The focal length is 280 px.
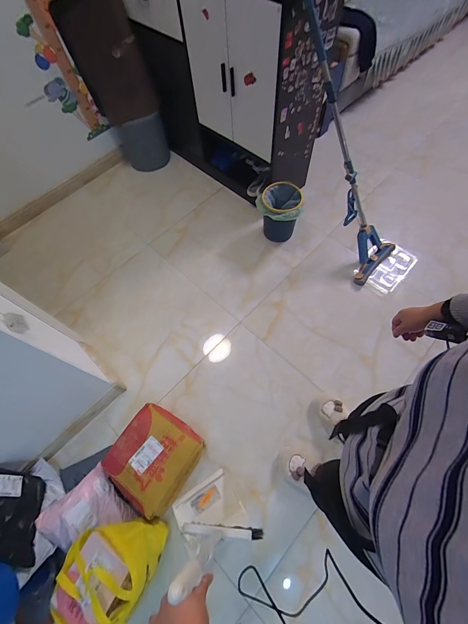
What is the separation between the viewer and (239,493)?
1176 mm

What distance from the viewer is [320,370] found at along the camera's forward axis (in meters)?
1.427

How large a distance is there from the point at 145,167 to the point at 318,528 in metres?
2.409

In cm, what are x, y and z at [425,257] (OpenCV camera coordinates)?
(127.0, -36.3, 188.4)

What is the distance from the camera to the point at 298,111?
1369 millimetres

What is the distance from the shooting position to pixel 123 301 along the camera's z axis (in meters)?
1.545

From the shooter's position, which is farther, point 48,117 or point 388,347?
point 48,117

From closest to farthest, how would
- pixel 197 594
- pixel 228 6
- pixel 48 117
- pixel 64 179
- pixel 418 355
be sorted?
pixel 197 594 → pixel 228 6 → pixel 418 355 → pixel 48 117 → pixel 64 179

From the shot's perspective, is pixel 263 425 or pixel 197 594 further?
pixel 263 425

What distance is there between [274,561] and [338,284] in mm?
1344

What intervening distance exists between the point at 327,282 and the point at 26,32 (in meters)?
1.964

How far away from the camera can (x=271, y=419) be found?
4.296 ft

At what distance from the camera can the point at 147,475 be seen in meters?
1.114

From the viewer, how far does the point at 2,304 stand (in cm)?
97.6

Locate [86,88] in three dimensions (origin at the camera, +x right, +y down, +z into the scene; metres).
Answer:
(-0.876, -1.329, 1.693)

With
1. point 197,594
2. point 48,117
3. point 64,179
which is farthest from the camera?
point 64,179

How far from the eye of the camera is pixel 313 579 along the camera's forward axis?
1.058 m

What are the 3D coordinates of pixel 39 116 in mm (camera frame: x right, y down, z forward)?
(-1127, -1131, 1647)

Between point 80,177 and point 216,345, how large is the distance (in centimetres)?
161.6

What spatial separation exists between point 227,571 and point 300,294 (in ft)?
4.225

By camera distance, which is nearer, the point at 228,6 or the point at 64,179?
the point at 228,6

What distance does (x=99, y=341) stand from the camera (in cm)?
149.1

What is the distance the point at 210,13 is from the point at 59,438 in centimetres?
188.0
